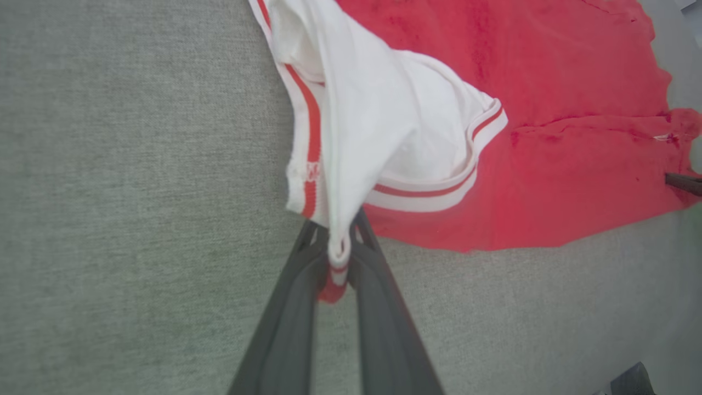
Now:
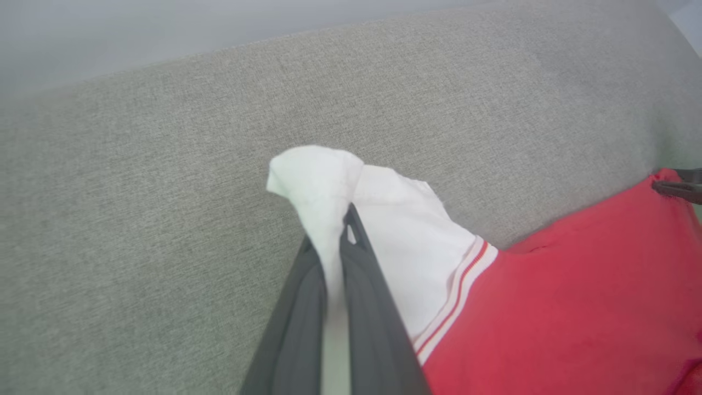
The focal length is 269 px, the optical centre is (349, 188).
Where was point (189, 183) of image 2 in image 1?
out of view
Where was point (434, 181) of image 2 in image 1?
out of view
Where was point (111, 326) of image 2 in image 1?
out of view
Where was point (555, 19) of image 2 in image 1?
out of view
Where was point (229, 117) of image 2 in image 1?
out of view
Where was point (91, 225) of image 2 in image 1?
out of view
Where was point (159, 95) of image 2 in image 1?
out of view
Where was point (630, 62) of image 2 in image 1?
out of view
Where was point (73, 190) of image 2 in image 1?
out of view
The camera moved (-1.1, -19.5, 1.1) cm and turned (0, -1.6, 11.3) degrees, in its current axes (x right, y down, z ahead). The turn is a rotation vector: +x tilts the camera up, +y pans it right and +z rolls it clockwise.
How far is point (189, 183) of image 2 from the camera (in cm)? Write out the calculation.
In image 1: out of view, so can't triangulate
Estimated depth ≈ 16.5 cm
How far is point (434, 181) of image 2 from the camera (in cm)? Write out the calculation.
In image 1: out of view, so can't triangulate
Estimated depth ≈ 19.7 cm
